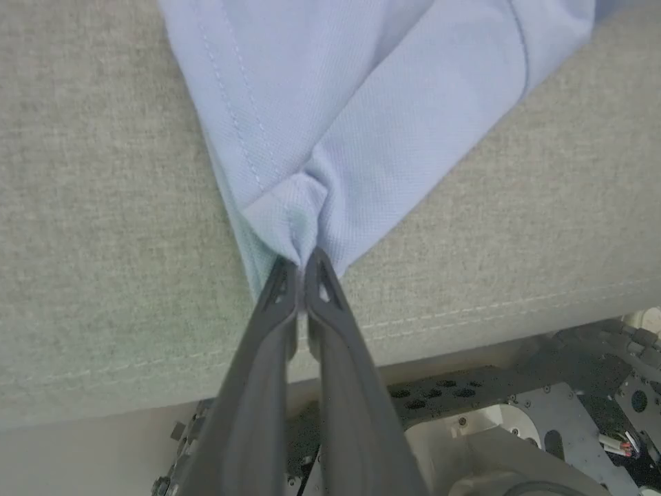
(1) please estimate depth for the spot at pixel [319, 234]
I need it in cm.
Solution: 11.1 cm
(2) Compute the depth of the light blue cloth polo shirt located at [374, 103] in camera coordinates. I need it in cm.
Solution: 11.5 cm
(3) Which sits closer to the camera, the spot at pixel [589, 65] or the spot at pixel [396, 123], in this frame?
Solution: The spot at pixel [396, 123]
